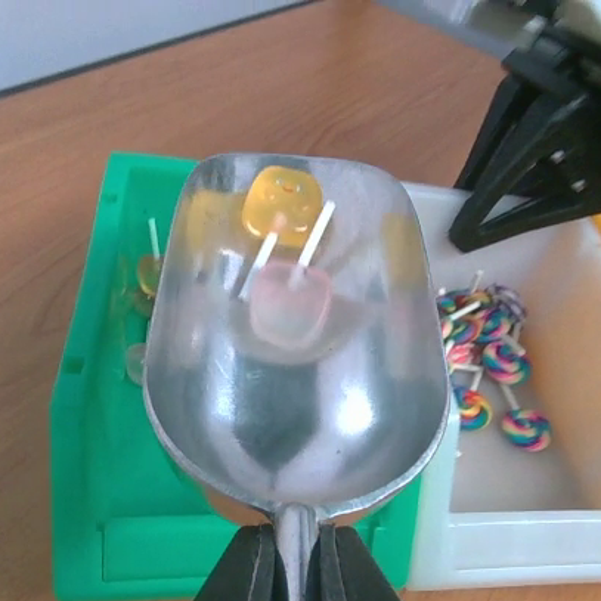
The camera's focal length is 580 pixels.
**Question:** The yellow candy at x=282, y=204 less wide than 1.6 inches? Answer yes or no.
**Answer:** Yes

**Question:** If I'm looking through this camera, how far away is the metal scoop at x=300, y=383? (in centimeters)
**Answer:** 13.2 centimeters

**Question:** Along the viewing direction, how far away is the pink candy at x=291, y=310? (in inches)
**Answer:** 5.6 inches

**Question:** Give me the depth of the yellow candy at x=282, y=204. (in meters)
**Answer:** 0.152 meters

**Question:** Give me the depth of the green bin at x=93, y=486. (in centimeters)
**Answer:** 18.4 centimeters

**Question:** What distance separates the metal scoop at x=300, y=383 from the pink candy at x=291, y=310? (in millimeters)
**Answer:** 20 millimeters

